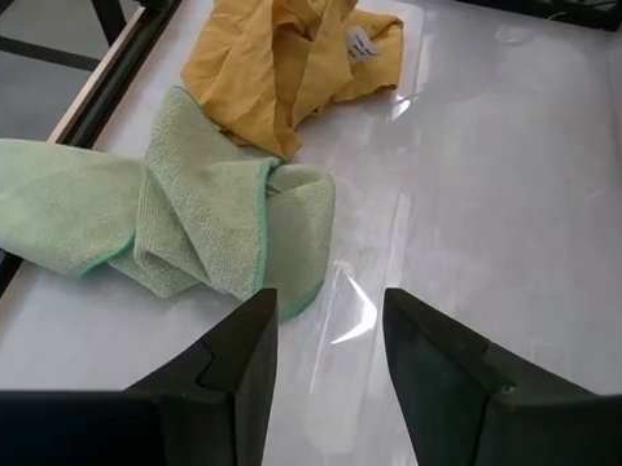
In the image, does the mustard towel at 272,69 appear up or down from the sage-green towel at 204,214?
Answer: up
Which lateral direction decreases the gripper's distance from the sage-green towel at 204,214?
Answer: left
Determine whether a 150 mm forward translation of the gripper leaves the fingertips short of the point level with the mustard towel at 272,69. Answer yes or no.
Answer: yes
In this view, are the fingertips located to the left of the mustard towel at 272,69? Answer yes or no.
Answer: no
